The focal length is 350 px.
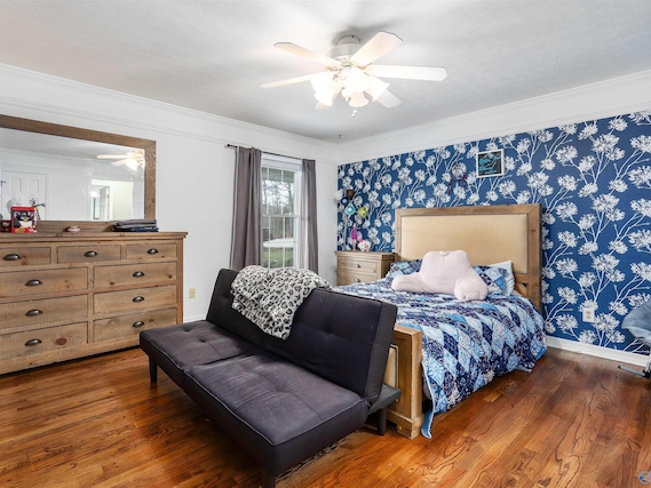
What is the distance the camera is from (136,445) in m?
1.81

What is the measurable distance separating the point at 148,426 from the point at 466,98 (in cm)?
372

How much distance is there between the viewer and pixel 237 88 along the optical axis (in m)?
3.20

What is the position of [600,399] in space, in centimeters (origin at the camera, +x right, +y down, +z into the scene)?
(183, 104, 239)

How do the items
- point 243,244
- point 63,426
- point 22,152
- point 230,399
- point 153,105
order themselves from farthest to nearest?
1. point 243,244
2. point 153,105
3. point 22,152
4. point 63,426
5. point 230,399

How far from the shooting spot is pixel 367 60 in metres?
2.11

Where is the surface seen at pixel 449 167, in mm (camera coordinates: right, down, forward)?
(1435, -893, 4129)

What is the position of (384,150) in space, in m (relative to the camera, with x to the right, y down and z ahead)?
(0.80, -1.26, 4.75)

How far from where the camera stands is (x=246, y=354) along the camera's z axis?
2.18 metres

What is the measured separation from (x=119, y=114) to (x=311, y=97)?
1.87 metres

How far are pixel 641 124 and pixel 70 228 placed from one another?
492cm

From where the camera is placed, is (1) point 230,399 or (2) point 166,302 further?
(2) point 166,302

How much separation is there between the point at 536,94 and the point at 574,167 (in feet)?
2.55

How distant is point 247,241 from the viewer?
13.8 ft

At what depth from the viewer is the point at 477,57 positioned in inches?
104

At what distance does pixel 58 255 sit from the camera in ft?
8.99

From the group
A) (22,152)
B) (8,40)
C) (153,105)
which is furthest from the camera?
(153,105)

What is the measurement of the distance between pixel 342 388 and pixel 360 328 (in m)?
0.30

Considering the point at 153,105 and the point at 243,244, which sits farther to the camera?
the point at 243,244

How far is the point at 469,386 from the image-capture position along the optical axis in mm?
2246

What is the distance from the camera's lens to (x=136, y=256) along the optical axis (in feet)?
10.3

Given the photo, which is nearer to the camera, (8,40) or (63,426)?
(63,426)

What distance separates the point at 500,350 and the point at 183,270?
304 centimetres
